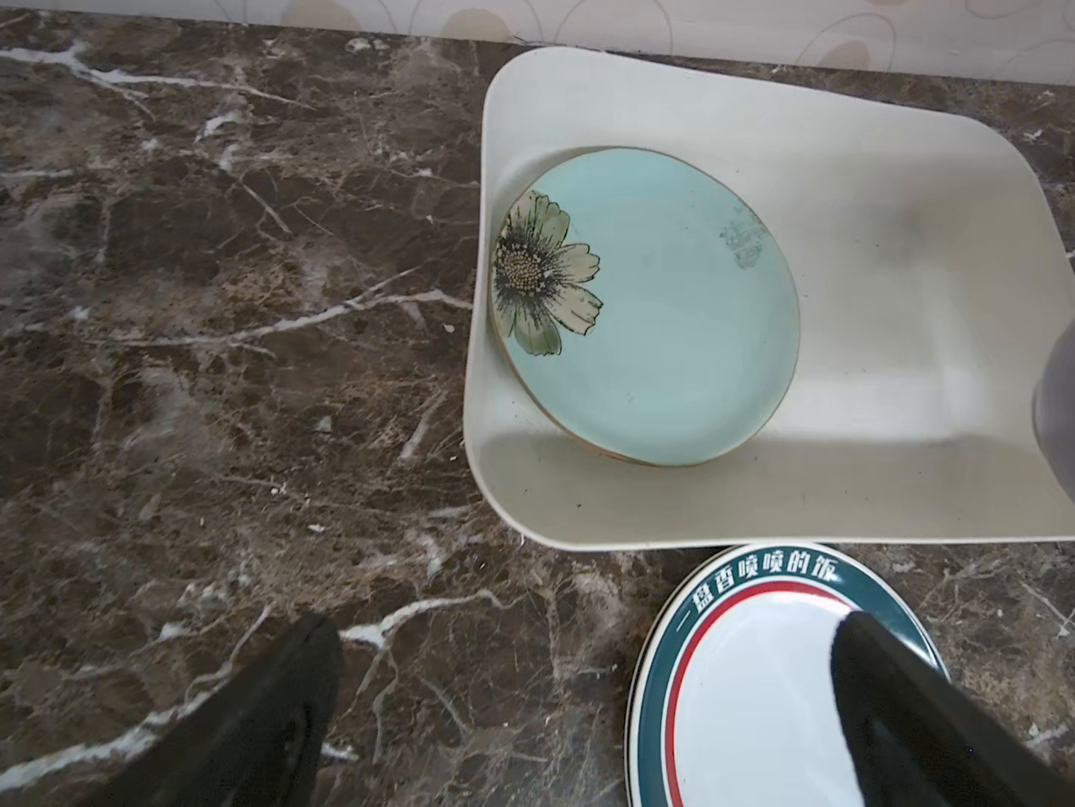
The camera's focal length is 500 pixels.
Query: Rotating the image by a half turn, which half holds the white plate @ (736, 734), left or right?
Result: left
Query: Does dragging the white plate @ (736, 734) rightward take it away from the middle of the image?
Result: yes
